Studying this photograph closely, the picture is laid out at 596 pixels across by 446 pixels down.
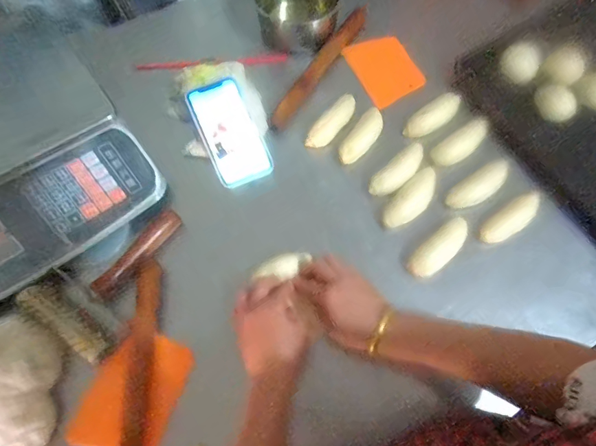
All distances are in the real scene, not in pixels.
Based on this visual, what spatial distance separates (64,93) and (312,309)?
1.282m

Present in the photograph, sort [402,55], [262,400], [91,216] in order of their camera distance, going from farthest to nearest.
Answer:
1. [402,55]
2. [91,216]
3. [262,400]

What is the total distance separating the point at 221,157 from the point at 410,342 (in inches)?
13.83

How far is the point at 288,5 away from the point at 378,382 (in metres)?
0.607

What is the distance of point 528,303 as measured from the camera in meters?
0.507

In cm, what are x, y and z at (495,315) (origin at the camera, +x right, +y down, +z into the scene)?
(24.9, 11.7, 49.8)

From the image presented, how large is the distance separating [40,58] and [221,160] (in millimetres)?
1090

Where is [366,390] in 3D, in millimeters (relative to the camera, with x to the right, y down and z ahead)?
(65, 158, 386)

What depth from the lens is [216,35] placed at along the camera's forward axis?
5.168 ft

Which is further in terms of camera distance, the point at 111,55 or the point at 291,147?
the point at 111,55

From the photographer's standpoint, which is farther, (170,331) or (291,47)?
(291,47)

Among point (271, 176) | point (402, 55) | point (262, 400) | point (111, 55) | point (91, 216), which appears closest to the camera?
point (262, 400)

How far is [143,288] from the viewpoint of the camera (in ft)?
1.647

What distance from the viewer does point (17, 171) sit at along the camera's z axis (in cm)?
50.6

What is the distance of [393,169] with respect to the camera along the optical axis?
1.882 ft

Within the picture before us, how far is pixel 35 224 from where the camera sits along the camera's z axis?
513 millimetres

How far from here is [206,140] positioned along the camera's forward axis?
589mm

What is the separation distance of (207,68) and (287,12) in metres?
0.191

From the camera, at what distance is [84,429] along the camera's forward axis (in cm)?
46.2

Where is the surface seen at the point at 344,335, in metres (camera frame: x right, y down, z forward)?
(0.050, 0.119, 0.430)

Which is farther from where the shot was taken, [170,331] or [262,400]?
[170,331]

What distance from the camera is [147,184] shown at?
0.554 m

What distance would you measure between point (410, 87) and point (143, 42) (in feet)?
3.914
